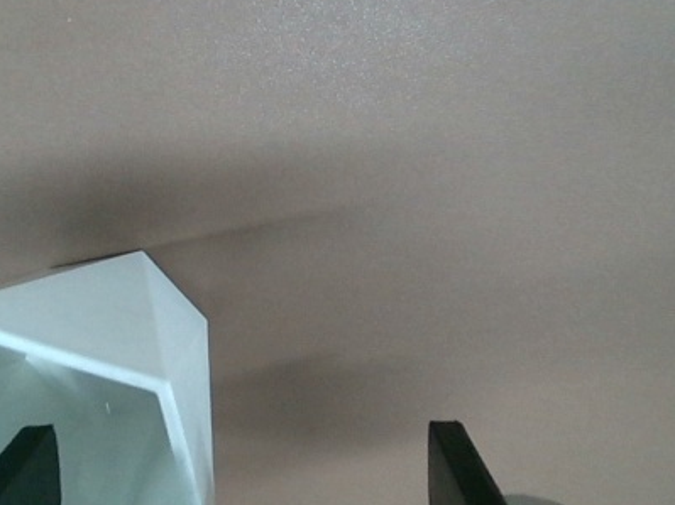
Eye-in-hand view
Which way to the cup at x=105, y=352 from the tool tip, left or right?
Left.
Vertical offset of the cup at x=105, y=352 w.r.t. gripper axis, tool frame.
Up 2.9 centimetres.
